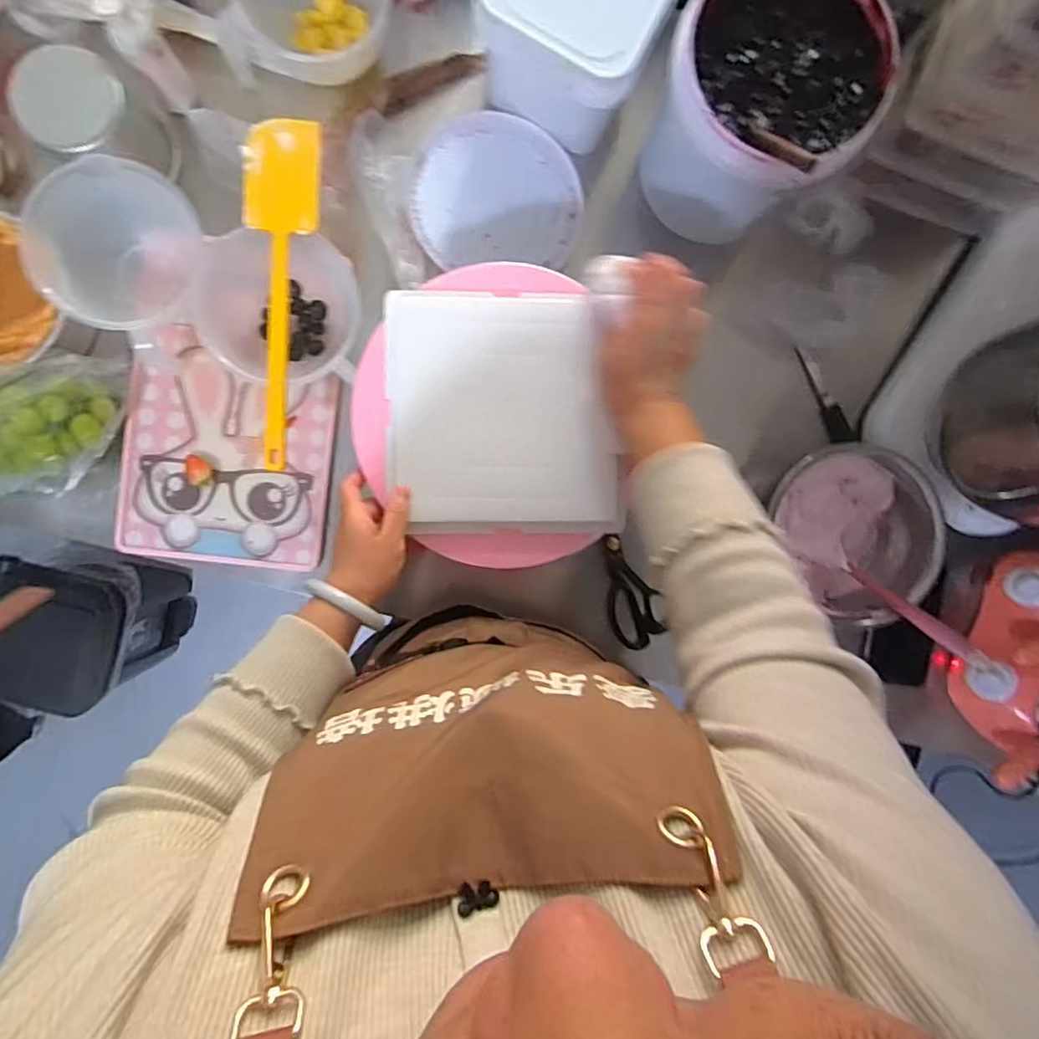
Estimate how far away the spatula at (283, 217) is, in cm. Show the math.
Endpoints: (280, 119), (280, 471)
Real size ≈ 33.8 cm
Apparent size = 471 − 119 = 352 px
Focal length ≈ 590 px
Depth = focal length × real size / apparent size = 590 × 33.8 / 352 = 56.7 cm
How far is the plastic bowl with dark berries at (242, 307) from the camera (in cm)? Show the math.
Endpoints: (189, 305), (360, 305)
Real size ≈ 18.0 cm
Apparent size = 360 − 189 = 171 px
Depth = focal length × real size / apparent size = 590 × 18.0 / 171 = 62.1 cm
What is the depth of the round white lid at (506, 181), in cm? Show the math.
Endpoints: (409, 196), (584, 196)
Real size ≈ 20.2 cm
Apparent size = 584 − 409 = 175 px
Depth = focal length × real size / apparent size = 590 × 20.2 / 175 = 68.1 cm
